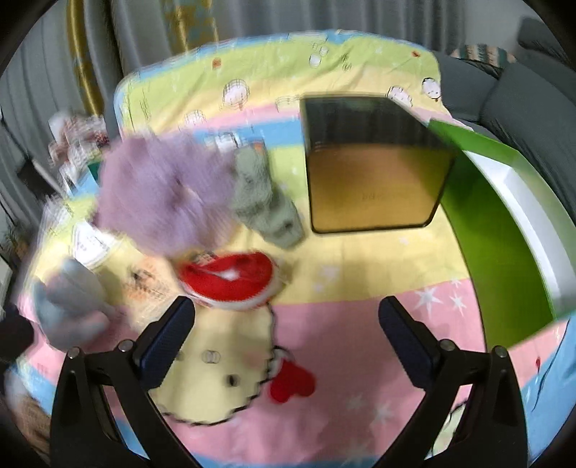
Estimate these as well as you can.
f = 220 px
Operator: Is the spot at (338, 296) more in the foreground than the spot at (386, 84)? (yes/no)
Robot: Yes
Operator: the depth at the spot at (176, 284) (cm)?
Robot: About 14.7 cm
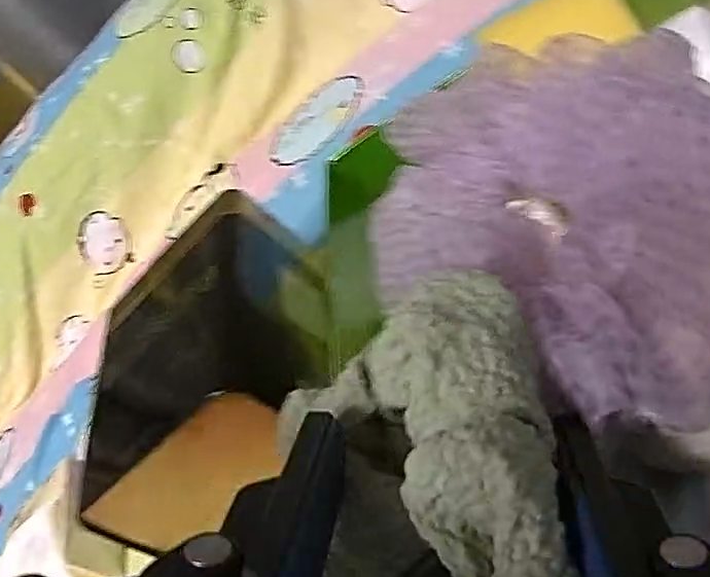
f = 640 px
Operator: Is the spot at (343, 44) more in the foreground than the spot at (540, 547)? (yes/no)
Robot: No
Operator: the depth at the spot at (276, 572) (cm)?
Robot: About 7.5 cm
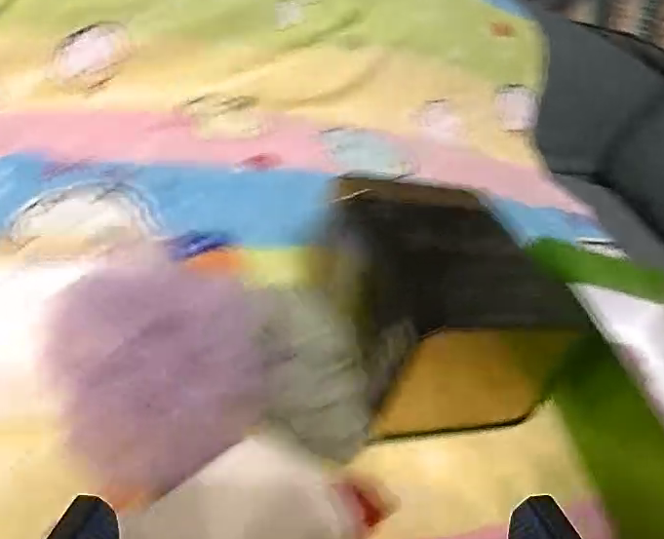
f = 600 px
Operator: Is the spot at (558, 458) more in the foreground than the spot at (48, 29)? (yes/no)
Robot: Yes
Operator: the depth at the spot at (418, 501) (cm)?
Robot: About 31.0 cm
